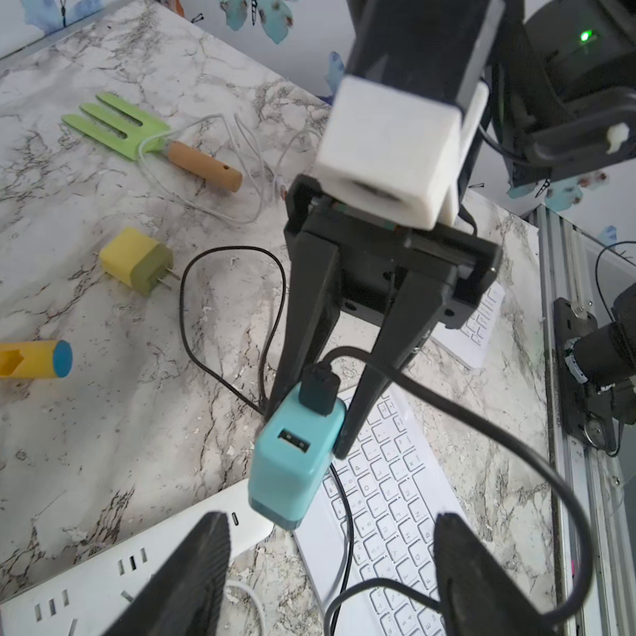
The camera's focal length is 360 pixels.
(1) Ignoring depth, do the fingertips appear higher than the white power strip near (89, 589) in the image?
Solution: yes
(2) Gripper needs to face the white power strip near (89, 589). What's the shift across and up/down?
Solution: left by 0.140 m and down by 0.136 m
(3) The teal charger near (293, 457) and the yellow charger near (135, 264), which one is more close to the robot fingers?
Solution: the teal charger
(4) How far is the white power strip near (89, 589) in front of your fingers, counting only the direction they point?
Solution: about 0.058 m
